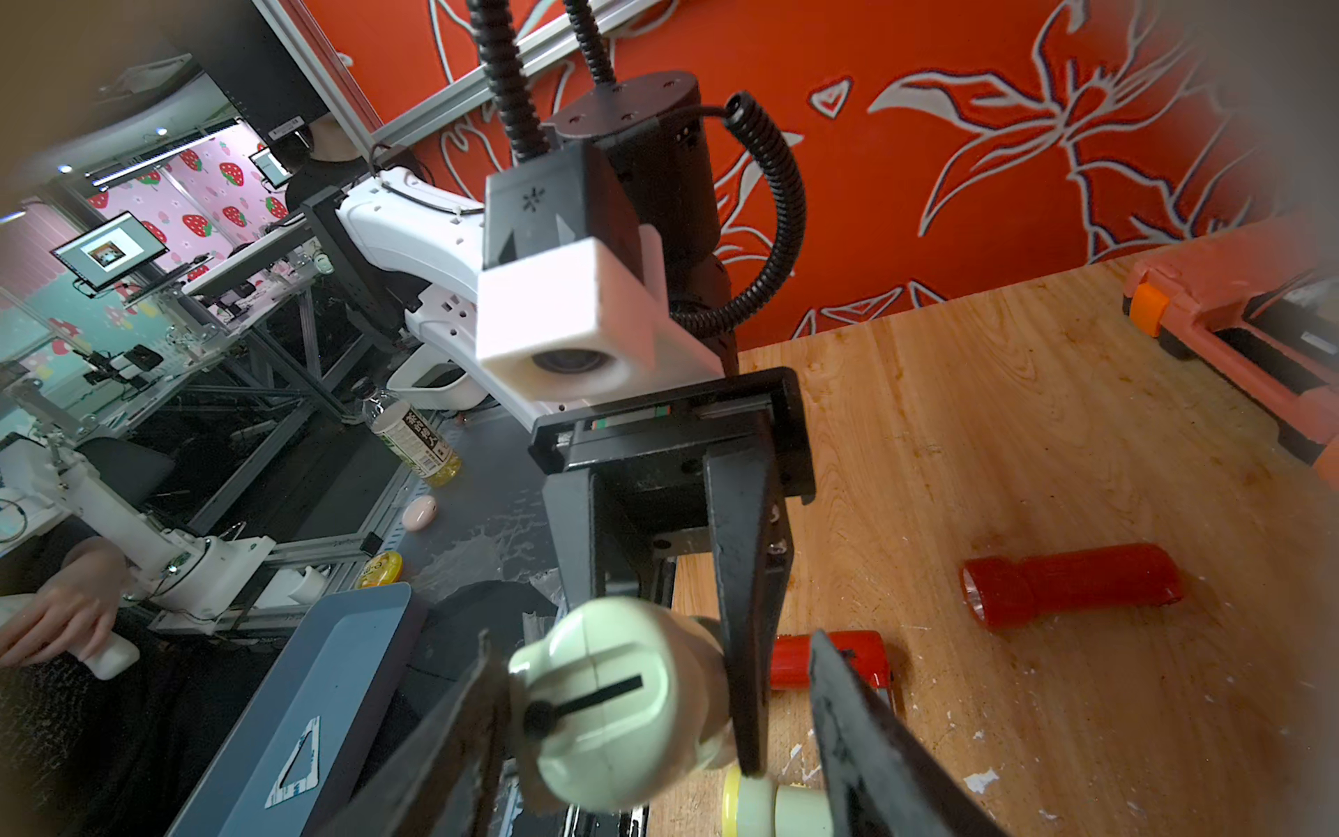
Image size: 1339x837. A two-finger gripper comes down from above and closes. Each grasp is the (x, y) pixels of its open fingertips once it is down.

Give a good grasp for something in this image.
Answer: [[1044, 548], [1065, 647]]

